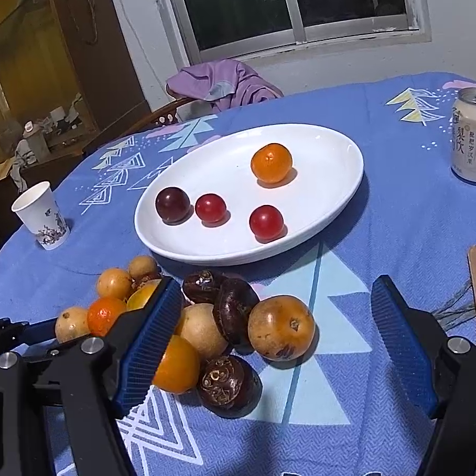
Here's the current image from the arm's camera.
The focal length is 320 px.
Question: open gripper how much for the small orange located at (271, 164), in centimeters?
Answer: 4.6 cm

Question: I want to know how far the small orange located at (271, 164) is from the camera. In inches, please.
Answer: 13.9 in

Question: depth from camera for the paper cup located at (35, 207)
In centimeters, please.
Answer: 35.2 cm

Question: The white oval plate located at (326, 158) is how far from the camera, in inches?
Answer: 14.8 in

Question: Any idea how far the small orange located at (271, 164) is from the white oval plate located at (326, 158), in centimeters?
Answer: 7.0 cm

